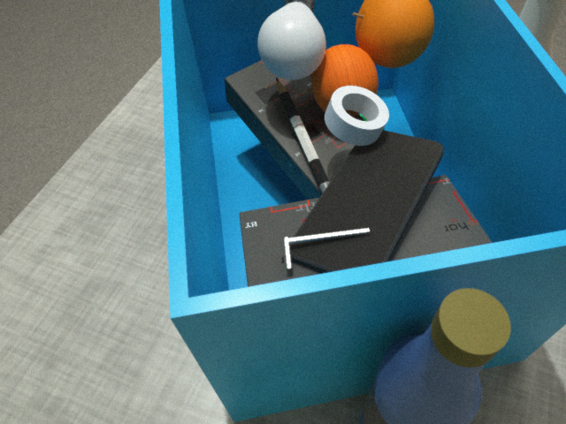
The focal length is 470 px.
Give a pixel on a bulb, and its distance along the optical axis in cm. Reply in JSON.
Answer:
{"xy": [292, 41], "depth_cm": 37.9}

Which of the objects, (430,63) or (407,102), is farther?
(407,102)

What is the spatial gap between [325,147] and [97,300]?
26.4cm

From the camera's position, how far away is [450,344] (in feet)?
0.64

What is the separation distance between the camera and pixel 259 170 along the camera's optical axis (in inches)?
21.66

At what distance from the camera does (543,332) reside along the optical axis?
349 mm

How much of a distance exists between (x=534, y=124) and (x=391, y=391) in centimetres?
21.3

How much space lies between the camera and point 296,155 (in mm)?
439

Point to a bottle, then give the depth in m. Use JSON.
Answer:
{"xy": [439, 365], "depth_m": 0.214}

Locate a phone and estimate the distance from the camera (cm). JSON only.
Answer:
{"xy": [369, 201], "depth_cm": 34.8}

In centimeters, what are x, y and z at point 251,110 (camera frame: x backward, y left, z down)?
(-45.8, 3.0, -9.8)

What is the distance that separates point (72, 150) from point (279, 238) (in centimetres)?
151.5

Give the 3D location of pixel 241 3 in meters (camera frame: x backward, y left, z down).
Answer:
(-0.496, 0.043, -0.217)

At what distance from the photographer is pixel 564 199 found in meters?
0.31

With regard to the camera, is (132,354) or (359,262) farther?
(132,354)

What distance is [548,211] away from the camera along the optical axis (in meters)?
0.33

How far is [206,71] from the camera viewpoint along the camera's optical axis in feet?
1.83

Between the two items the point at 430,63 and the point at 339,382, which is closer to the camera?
the point at 339,382

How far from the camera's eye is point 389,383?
0.862ft

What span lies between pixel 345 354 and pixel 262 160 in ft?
1.00
